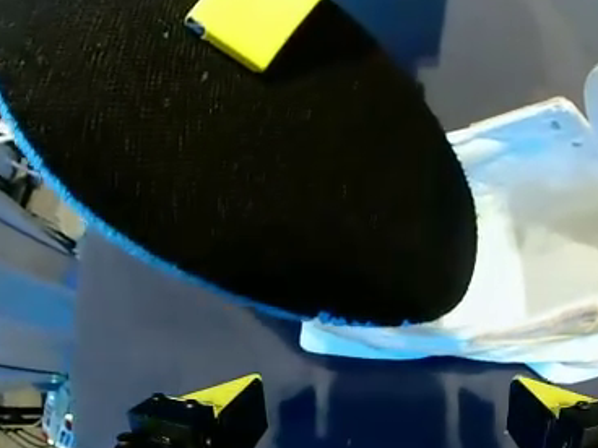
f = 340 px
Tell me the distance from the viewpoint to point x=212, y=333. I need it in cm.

About 21.7 centimetres from the camera.

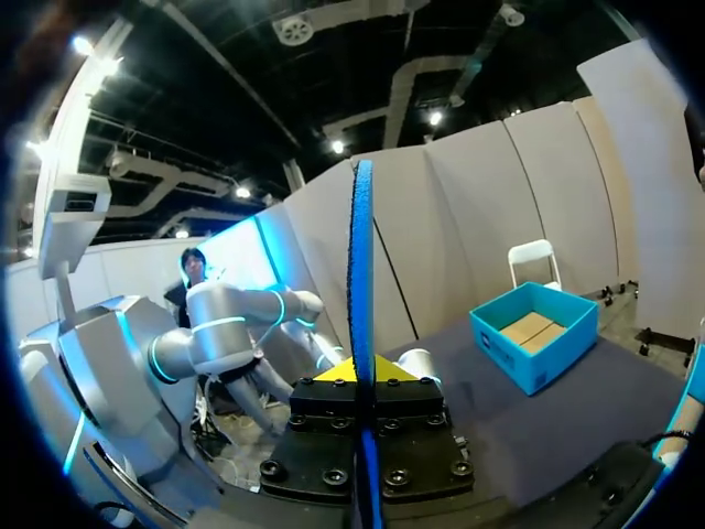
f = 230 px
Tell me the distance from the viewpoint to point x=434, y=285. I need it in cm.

About 185.0 centimetres from the camera.

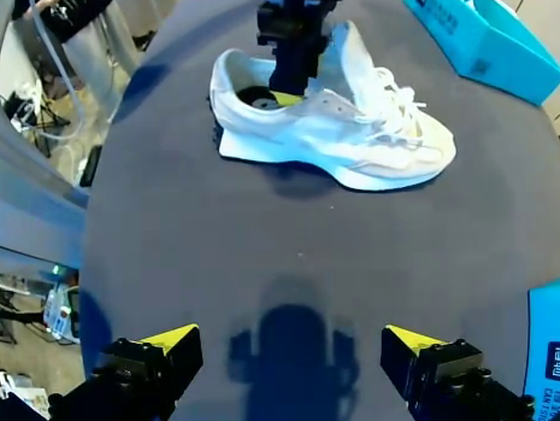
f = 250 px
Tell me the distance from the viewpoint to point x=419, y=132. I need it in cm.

About 23.0 centimetres from the camera.

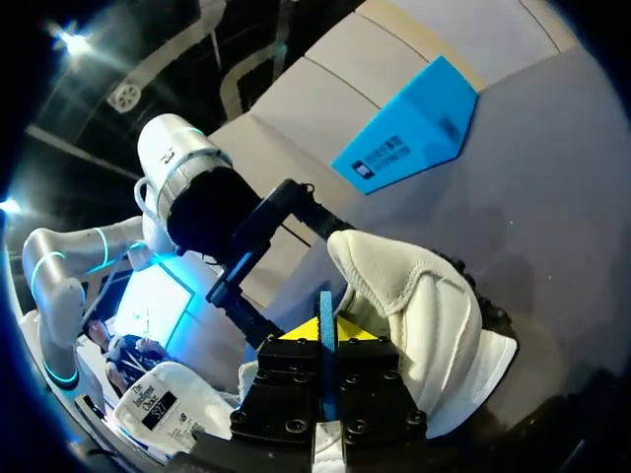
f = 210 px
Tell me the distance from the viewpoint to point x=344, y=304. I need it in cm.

About 12.3 centimetres from the camera.

